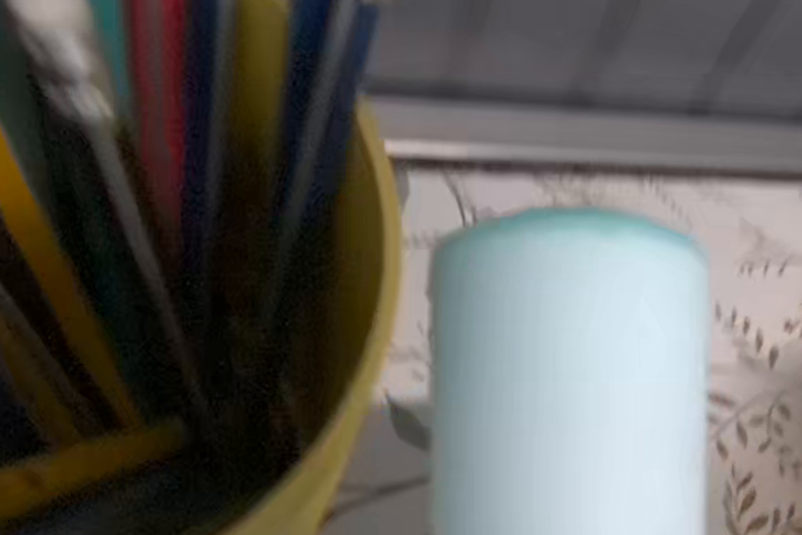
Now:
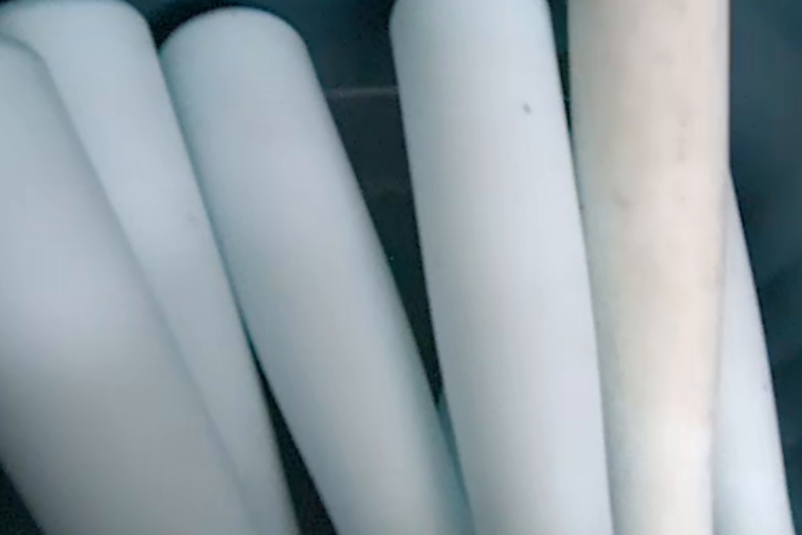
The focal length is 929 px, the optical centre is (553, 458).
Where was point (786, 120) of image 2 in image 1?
out of view
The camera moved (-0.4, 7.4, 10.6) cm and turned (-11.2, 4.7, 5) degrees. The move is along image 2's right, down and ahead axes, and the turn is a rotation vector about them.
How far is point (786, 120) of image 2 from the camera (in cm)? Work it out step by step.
Same point in image 1: out of view, so can't triangulate
Depth by eye ≈ 17.0 cm
